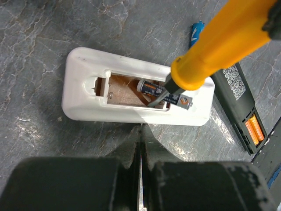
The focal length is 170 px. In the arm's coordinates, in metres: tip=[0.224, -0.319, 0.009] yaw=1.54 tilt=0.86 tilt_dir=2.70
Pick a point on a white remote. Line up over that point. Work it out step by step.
White remote: at (88, 88)
Spot straight below the gripper: (138, 127)
Error right in the picture ≈ -0.045 m
Error up in the picture ≈ 0.035 m
Picture right, in the arm's axes = (cos(yaw), sin(yaw)) = (cos(1.54), sin(1.54)) = (0.031, 1.000)
Picture up, in the arm's axes = (-sin(yaw), cos(yaw)) = (-1.000, 0.031)
Move = error right * picture right + error up * picture up = -0.045 * (0.031, 1.000) + 0.035 * (-1.000, 0.031) = (-0.036, -0.044) m
Goal = tip + move = (0.224, -0.319) + (-0.036, -0.044) = (0.188, -0.363) m
Length of the move = sqrt((-0.036)^2 + (-0.044)^2) = 0.057 m
Lined up before moving (within 0.02 m)? 0.057 >= 0.02, so no
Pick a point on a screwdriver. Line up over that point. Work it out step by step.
Screwdriver: at (219, 44)
Spot straight below the gripper: (138, 127)
Error right in the picture ≈ -0.010 m (measured parallel to the ground, though from here the point appears right of the landing spot)
Error up in the picture ≈ 0.050 m
Picture right, in the arm's axes = (cos(yaw), sin(yaw)) = (cos(1.54), sin(1.54)) = (0.031, 1.000)
Picture up, in the arm's axes = (-sin(yaw), cos(yaw)) = (-1.000, 0.031)
Move = error right * picture right + error up * picture up = -0.010 * (0.031, 1.000) + 0.050 * (-1.000, 0.031) = (-0.050, -0.008) m
Goal = tip + move = (0.224, -0.319) + (-0.050, -0.008) = (0.174, -0.327) m
Length of the move = sqrt((-0.050)^2 + (-0.008)^2) = 0.051 m
Lined up before moving (within 0.02 m)? 0.051 >= 0.02, so no
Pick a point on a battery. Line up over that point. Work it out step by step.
Battery: at (149, 88)
Spot straight below the gripper: (138, 127)
Error right in the picture ≈ -0.002 m
Error up in the picture ≈ 0.035 m
Picture right, in the arm's axes = (cos(yaw), sin(yaw)) = (cos(1.54), sin(1.54)) = (0.031, 1.000)
Picture up, in the arm's axes = (-sin(yaw), cos(yaw)) = (-1.000, 0.031)
Move = error right * picture right + error up * picture up = -0.002 * (0.031, 1.000) + 0.035 * (-1.000, 0.031) = (-0.035, -0.001) m
Goal = tip + move = (0.224, -0.319) + (-0.035, -0.001) = (0.189, -0.320) m
Length of the move = sqrt((-0.035)^2 + (-0.001)^2) = 0.035 m
Lined up before moving (within 0.02 m)? 0.035 >= 0.02, so no
